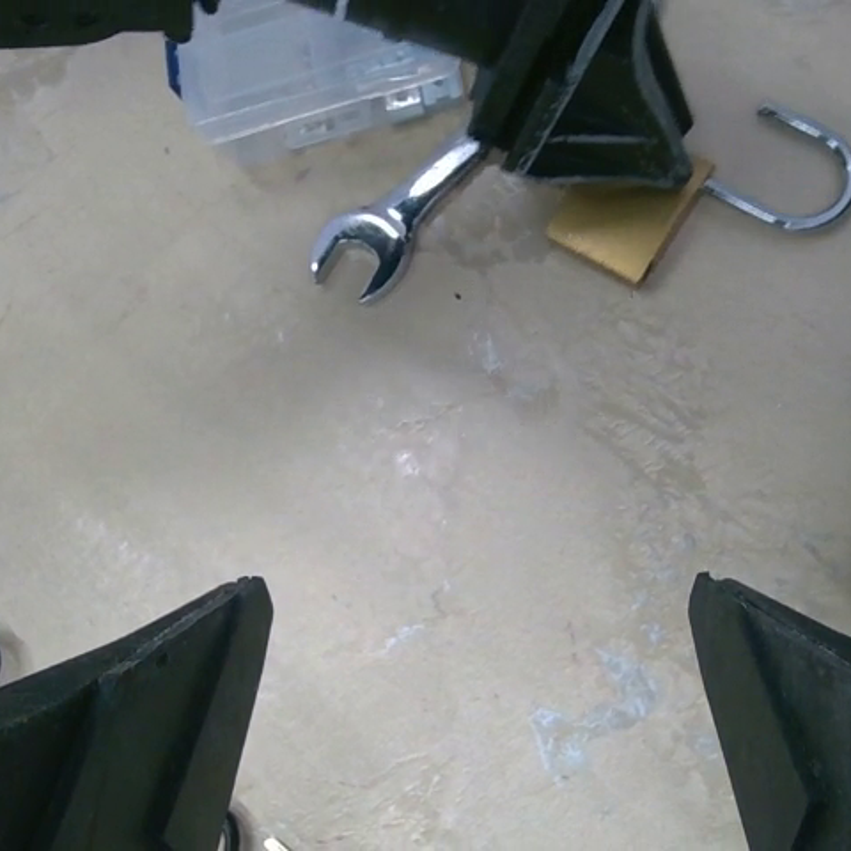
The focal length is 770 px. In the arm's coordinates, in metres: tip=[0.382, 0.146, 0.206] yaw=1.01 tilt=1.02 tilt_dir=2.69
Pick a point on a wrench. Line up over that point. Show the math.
Wrench: pixel (380, 229)
Where the gripper would land: (561, 640)
Error right in the picture ≈ -0.080 m
Error up in the picture ≈ 0.195 m
Picture right, in the arm's axes = (cos(yaw), sin(yaw)) = (cos(1.01), sin(1.01)) = (0.532, 0.847)
Picture up, in the arm's axes = (-sin(yaw), cos(yaw)) = (-0.847, 0.532)
Move = error right × picture right + error up × picture up = -0.080 × (0.532, 0.847) + 0.195 × (-0.847, 0.532) = (-0.208, 0.036) m
New position = tip + move = (0.382, 0.146) + (-0.208, 0.036) = (0.174, 0.182) m
Length of the move = √((-0.208)² + 0.036²) = 0.211 m
Lined up before moving (within 0.02 m)? 0.211 ≥ 0.02, so no
